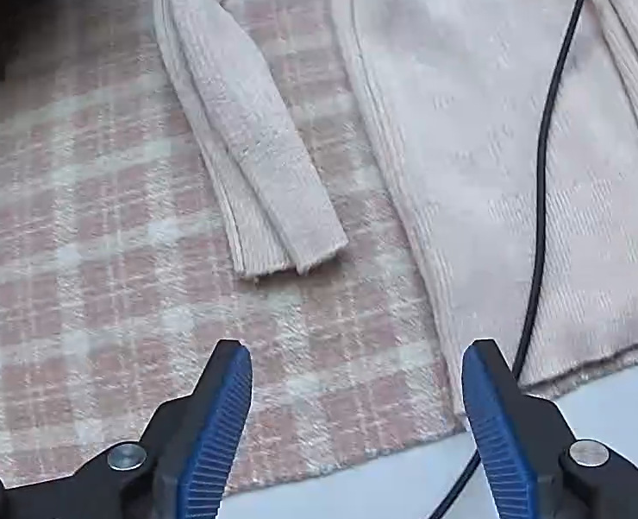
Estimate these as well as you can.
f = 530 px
How far into the scene is the pink-and-cream checked fleece blanket seen at (37, 250), counting from the camera (cm)?
approximately 21.2 centimetres
Identify whichever of the spot at pixel (318, 492) and the spot at pixel (289, 56) lies farther from the camera.
the spot at pixel (289, 56)
i need the depth for the long cream ribbed-knit cardigan seen at (451, 42)
In cm, please.
approximately 23.6 centimetres
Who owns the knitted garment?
Can't tell from the photo.
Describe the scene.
A pale knitted garment with a sleeve laid out rests on a pink-and-cream checked cloth, which lies on a white surface. A black cable runs across the garment on the right. Two black gripper fingers with blue ridged pads reach in from the bottom.
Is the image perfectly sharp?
No, it's a bit soft.
